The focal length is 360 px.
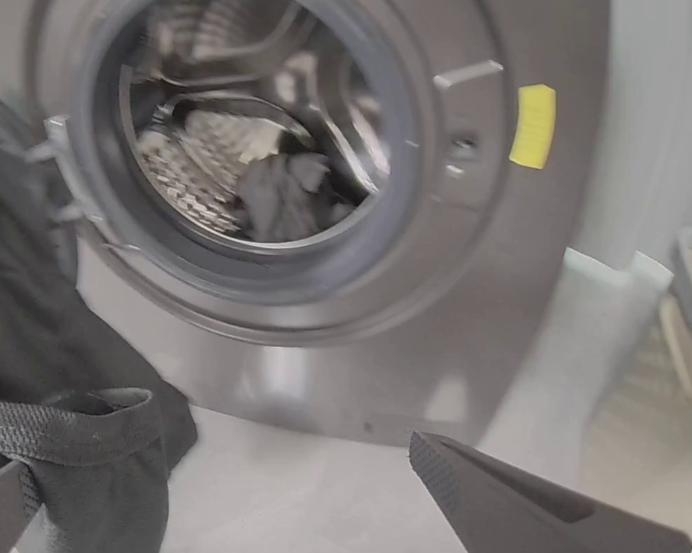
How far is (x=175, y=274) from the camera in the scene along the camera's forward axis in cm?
39.3

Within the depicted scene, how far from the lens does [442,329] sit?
37.0 centimetres

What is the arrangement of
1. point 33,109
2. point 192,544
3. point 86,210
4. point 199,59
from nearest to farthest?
point 33,109, point 86,210, point 192,544, point 199,59

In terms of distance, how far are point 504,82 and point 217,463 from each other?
60.8 centimetres

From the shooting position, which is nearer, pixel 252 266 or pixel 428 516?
pixel 252 266

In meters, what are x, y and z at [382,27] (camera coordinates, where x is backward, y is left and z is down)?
(-0.216, -0.033, -0.162)

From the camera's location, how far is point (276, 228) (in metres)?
0.44

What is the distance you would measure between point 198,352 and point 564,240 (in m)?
0.45

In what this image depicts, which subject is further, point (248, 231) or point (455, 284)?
point (248, 231)

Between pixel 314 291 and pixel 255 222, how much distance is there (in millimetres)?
131

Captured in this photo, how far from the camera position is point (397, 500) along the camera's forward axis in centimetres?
49.5

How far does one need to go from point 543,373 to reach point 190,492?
24.83 inches

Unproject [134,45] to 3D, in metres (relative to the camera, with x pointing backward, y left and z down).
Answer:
(-0.261, 0.185, -0.221)

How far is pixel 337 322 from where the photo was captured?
398 millimetres

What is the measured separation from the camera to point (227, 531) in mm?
446

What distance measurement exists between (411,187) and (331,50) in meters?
0.31

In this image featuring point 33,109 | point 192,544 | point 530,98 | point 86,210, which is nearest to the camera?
point 530,98

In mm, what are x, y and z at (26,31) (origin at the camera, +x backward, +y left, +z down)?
(-207, 282, -237)

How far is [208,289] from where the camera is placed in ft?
1.31

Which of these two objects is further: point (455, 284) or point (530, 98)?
point (455, 284)

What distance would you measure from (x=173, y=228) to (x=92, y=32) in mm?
240

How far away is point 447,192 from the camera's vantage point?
11.22 inches

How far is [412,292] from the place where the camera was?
0.35 meters
